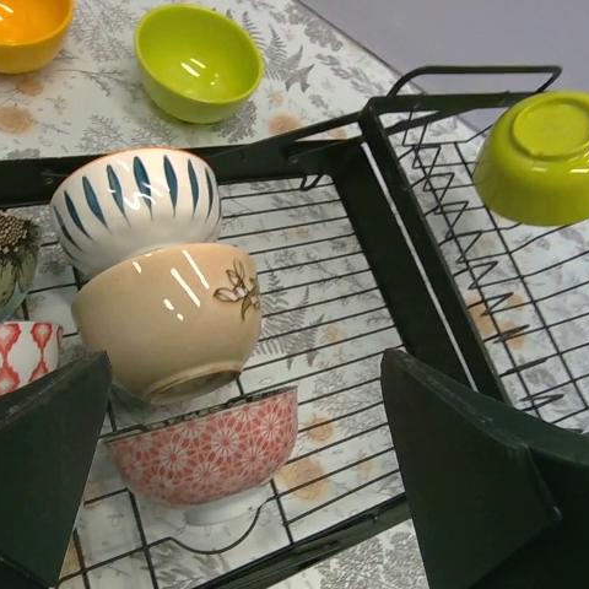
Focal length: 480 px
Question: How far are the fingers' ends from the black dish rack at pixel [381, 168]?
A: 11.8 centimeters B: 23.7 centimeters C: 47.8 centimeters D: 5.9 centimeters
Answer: B

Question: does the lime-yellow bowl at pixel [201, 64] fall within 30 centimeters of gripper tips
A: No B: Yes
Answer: A

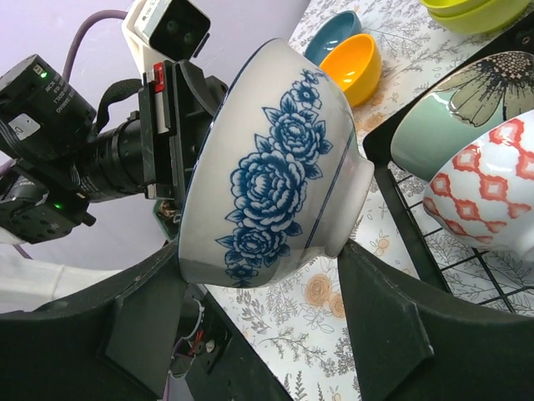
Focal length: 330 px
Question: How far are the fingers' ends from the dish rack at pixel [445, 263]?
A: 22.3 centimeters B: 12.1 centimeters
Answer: A

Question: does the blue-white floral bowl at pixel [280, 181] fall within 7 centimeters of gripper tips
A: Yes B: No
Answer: A

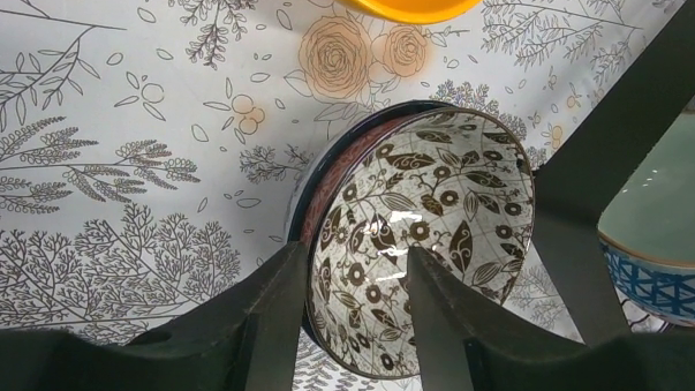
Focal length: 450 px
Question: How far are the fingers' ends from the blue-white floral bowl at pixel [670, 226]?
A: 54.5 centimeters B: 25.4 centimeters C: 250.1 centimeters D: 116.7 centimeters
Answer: B

